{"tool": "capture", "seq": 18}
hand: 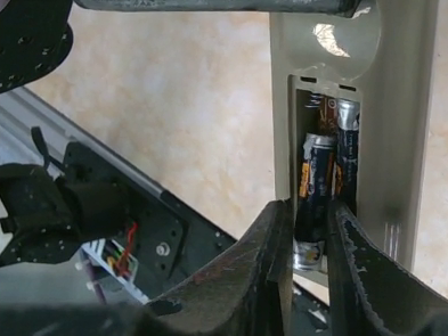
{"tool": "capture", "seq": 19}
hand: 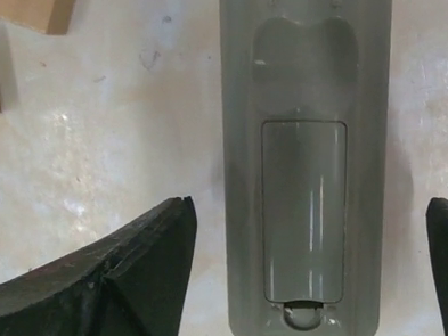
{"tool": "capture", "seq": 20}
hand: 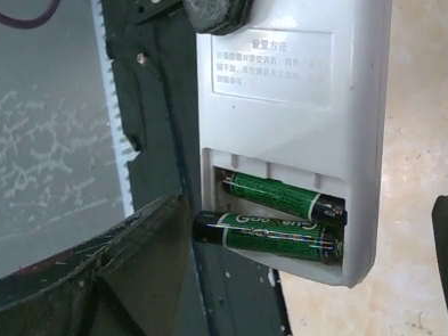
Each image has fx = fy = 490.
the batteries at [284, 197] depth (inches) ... 5.2
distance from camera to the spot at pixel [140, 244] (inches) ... 4.6
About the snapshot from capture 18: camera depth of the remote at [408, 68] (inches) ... 4.7
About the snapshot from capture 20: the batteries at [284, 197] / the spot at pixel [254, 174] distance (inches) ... 0.4
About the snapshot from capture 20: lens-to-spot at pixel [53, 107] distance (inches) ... 19.5
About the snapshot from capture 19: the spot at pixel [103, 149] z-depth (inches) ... 6.8
